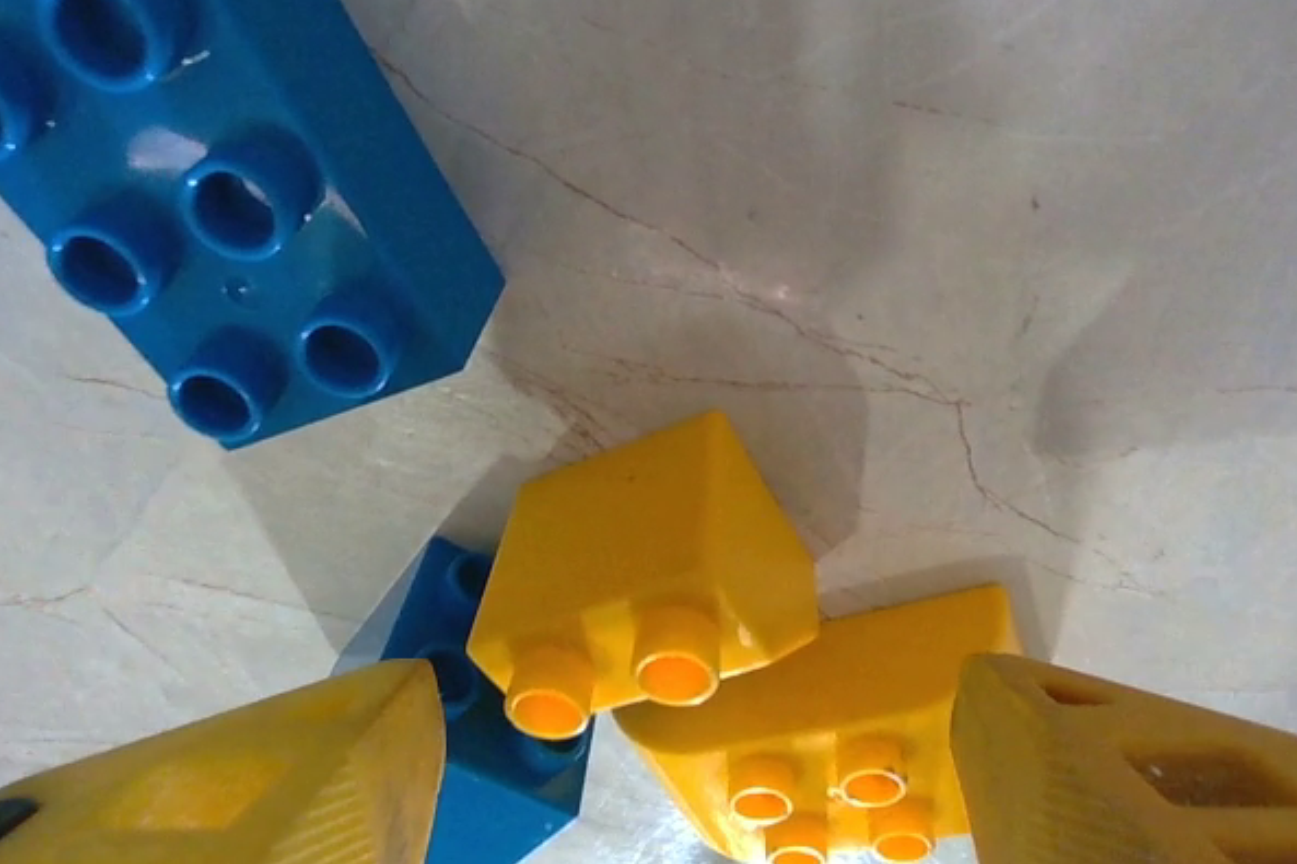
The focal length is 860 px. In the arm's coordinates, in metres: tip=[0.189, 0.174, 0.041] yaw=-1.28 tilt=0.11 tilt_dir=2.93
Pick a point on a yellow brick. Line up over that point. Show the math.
Yellow brick: pixel (637, 554)
Spot straight below the gripper: (694, 705)
Gap right in the image ~ -0.007 m
Gap up in the image ~ 0.012 m
Image right, in the arm's axes = (cos(yaw), sin(yaw)) = (cos(-1.28), sin(-1.28)) = (0.287, -0.958)
Image up, in the arm's axes = (-sin(yaw), cos(yaw)) = (0.958, 0.287)
Move = gap right * image right + gap up * image up = -0.007 * (0.287, -0.958) + 0.012 * (0.958, 0.287) = (0.009, 0.010) m
Goal = tip + move = (0.189, 0.174) + (0.009, 0.010) = (0.198, 0.184) m
Distance to move = sqrt(0.009**2 + 0.010**2) = 0.013 m
Lined up before moving (within 0.02 m)? 0.013 < 0.02, so yes
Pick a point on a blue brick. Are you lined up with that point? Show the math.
Blue brick: pixel (232, 149)
Spot straight below the gripper: (694, 705)
Gap right in the image ~ -0.039 m
Gap up in the image ~ 0.059 m
Image right, in the arm's axes = (cos(yaw), sin(yaw)) = (cos(-1.28), sin(-1.28)) = (0.287, -0.958)
Image up, in the arm's axes = (-sin(yaw), cos(yaw)) = (0.958, 0.287)
Move = gap right * image right + gap up * image up = -0.039 * (0.287, -0.958) + 0.059 * (0.958, 0.287) = (0.045, 0.054) m
Goal = tip + move = (0.189, 0.174) + (0.045, 0.054) = (0.234, 0.228) m
Distance to move = sqrt(0.045**2 + 0.054**2) = 0.070 m
Lined up (within 0.02 m)? 0.070 >= 0.02, so no
